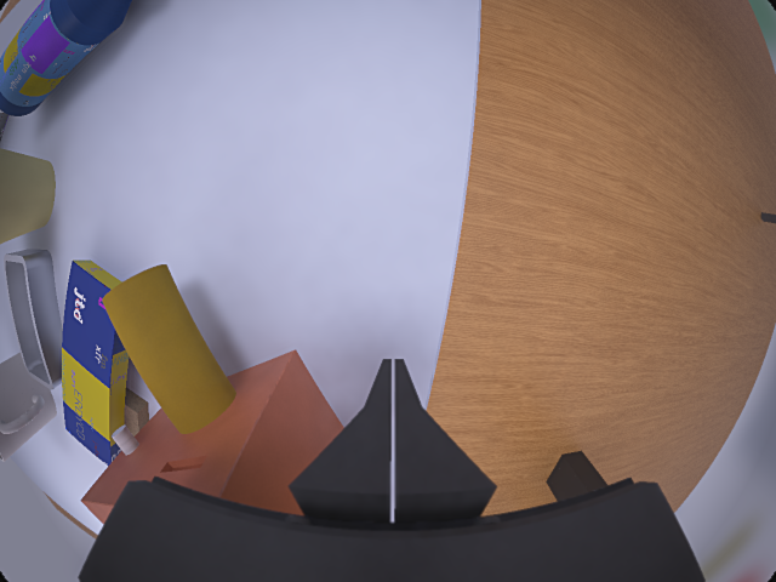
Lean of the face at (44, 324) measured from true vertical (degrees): 0
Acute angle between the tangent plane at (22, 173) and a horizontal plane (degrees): 81
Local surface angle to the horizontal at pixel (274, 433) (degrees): 90
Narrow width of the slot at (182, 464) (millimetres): 7
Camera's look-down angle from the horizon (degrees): 75
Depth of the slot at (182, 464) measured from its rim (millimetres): 4
